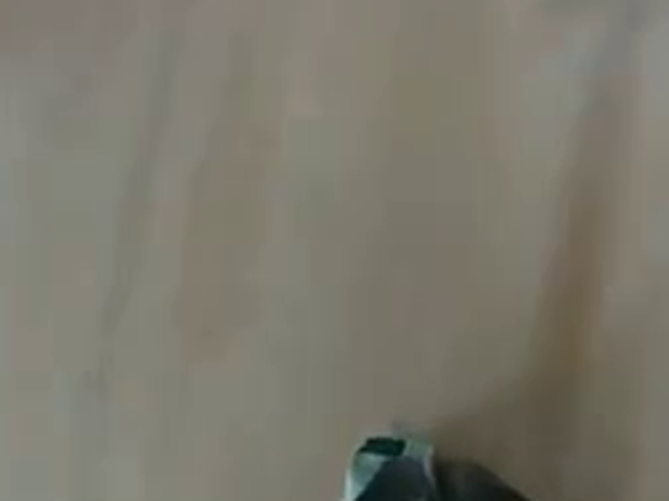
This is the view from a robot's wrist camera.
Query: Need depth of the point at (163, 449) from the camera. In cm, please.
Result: 10.3 centimetres.
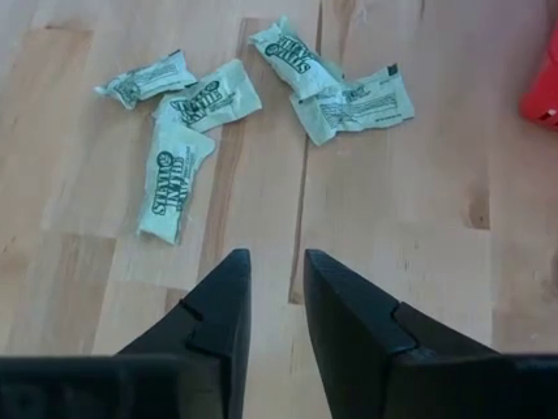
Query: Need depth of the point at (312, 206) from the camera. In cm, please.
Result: 20.6 centimetres.
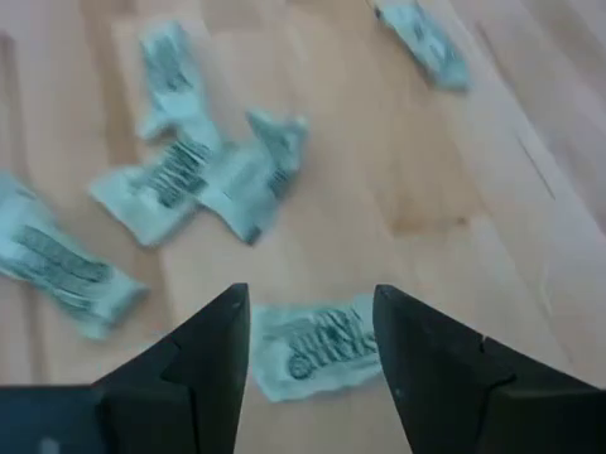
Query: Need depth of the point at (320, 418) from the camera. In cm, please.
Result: 13.1 centimetres.
